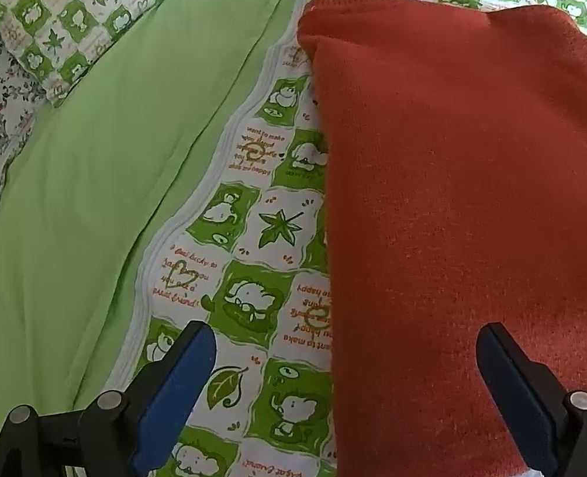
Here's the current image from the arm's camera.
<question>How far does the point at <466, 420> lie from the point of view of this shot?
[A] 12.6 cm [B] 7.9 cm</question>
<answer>A</answer>
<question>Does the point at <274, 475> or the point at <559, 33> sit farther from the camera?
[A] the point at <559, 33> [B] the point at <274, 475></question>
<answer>A</answer>
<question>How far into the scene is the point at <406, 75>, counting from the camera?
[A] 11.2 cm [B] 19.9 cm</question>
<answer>B</answer>
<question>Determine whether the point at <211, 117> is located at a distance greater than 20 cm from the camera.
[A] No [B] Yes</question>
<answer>B</answer>
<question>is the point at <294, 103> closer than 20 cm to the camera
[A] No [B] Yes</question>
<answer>A</answer>
